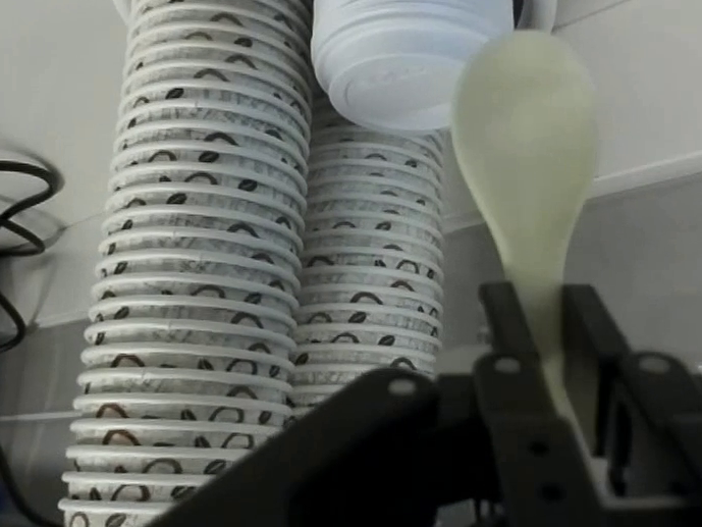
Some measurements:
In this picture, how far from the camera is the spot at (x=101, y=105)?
59.7 cm
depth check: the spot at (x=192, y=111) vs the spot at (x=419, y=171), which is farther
The spot at (x=419, y=171)
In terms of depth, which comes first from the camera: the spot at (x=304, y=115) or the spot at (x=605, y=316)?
The spot at (x=605, y=316)
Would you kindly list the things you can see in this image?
Spoon, black gripper, stacked cups, white rounded object, dark cable.
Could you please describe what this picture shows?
A black gripper holds a pale spoon near tall stacks of patterned cups, with a white rounded object above them and a dark cable off to the left.
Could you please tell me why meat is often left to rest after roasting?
Resting helps the meat hold on to its juices when it is sliced.
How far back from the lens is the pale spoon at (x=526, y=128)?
16.8 cm
